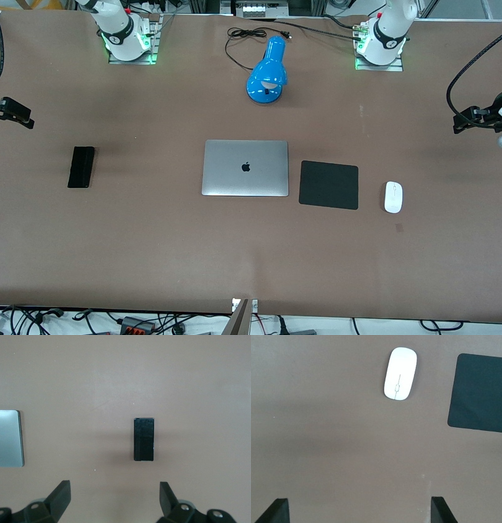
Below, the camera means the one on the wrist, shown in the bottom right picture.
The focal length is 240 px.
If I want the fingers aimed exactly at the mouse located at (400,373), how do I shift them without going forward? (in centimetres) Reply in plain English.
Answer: 6.0 cm right and 11.2 cm up in the tool frame.
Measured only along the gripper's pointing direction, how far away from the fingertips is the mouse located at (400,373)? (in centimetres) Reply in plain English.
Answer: 36.0 cm along the approach axis.
